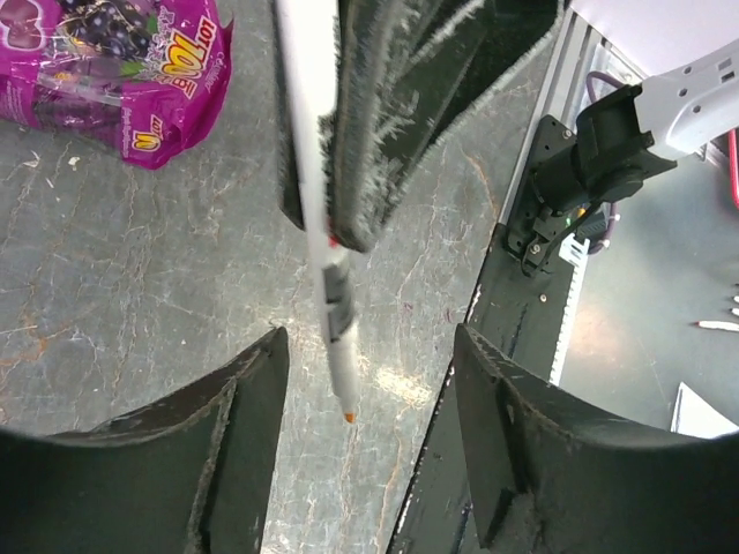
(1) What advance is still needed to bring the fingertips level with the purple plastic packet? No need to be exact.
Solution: 22 centimeters
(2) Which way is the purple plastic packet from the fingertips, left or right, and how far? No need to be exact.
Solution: Left by 16 centimeters
